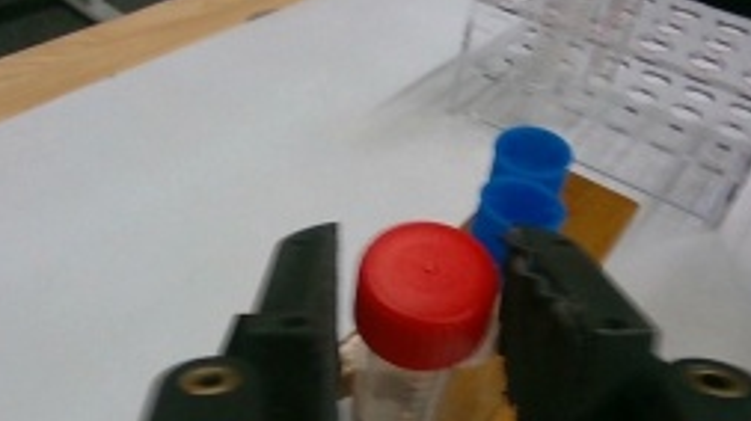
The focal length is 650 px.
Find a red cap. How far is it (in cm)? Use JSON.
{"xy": [425, 274], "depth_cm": 8.5}
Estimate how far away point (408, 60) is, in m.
0.41
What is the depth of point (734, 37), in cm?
31.1
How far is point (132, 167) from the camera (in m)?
0.31
